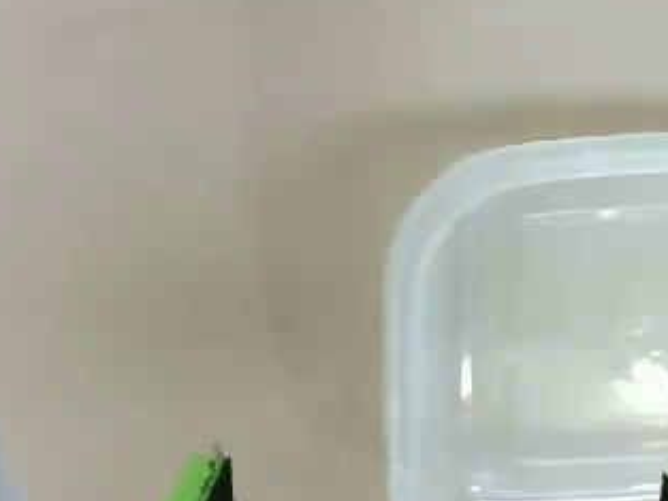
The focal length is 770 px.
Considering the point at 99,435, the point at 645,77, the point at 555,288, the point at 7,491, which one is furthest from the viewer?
the point at 7,491

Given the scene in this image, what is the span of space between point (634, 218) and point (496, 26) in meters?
0.092

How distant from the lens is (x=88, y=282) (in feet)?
1.007

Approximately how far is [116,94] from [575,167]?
0.172 m

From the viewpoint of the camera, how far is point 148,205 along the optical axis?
295 mm

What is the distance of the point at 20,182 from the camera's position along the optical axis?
0.296m

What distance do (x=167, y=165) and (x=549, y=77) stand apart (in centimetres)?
14.6

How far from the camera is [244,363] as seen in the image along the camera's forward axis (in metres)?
0.314

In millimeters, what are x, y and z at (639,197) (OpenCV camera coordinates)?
(117, -21, 281)

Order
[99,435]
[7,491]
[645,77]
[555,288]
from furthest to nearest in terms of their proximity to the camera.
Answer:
1. [7,491]
2. [99,435]
3. [555,288]
4. [645,77]

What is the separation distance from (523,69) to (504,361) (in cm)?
11.7

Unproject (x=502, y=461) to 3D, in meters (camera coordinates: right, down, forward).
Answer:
(0.073, 0.092, 0.323)

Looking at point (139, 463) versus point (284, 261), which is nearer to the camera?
point (284, 261)

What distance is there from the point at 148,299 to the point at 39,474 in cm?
11.3

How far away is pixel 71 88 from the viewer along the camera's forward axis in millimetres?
283

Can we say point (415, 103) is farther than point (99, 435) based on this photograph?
No

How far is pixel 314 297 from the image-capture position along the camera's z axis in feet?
0.994

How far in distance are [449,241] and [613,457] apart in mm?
127

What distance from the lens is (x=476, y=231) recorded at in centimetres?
29.0

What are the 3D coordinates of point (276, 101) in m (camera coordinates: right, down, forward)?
(-0.021, -0.055, 0.280)

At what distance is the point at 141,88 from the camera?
0.281m

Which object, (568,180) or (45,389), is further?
(45,389)

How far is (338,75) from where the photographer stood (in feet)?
0.903
